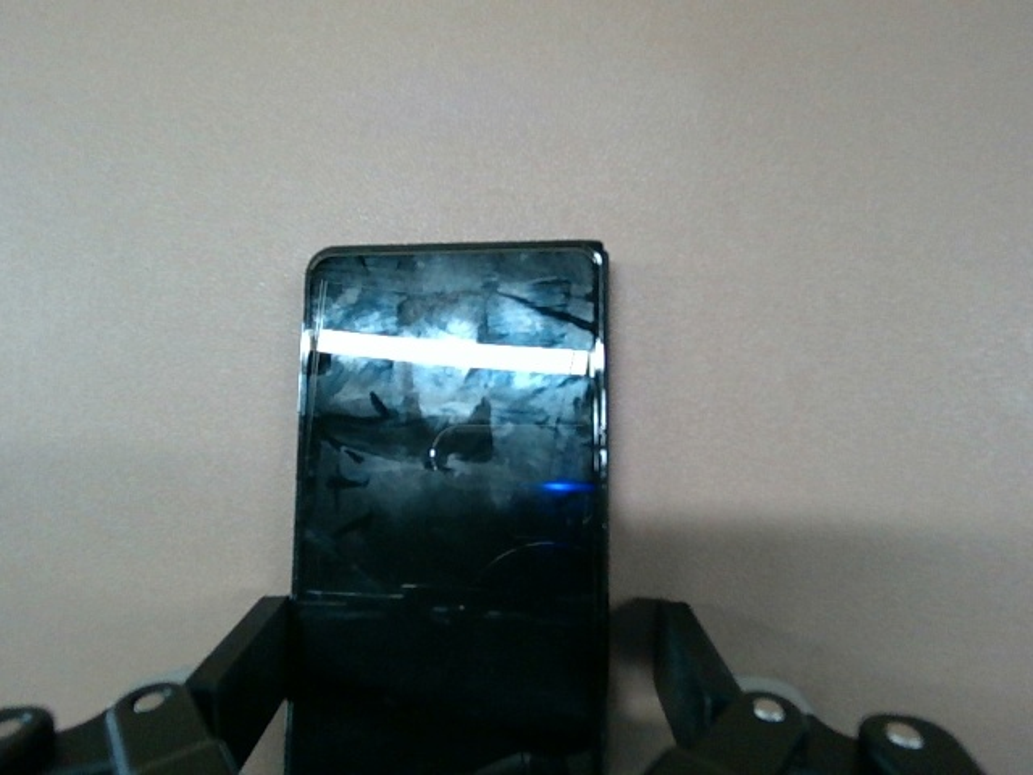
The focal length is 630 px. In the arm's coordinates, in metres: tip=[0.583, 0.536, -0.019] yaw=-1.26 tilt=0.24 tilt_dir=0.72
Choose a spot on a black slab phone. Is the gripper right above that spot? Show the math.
Black slab phone: pixel (449, 532)
Spot straight below the gripper: (479, 617)
Gap right in the picture ≈ -0.002 m
Gap up in the picture ≈ 0.026 m
Picture right, in the arm's axes = (cos(yaw), sin(yaw)) = (cos(-1.26), sin(-1.26)) = (0.306, -0.952)
Picture up, in the arm's axes = (-sin(yaw), cos(yaw)) = (0.952, 0.306)
Move = gap right × picture right + gap up × picture up = -0.002 × (0.306, -0.952) + 0.026 × (0.952, 0.306) = (0.024, 0.010) m
Target = tip + move = (0.583, 0.536) + (0.024, 0.010) = (0.607, 0.546) m
Distance to move = √(0.024² + 0.010²) = 0.026 m
Lined up (within 0.02 m)? 0.026 ≥ 0.02, so no
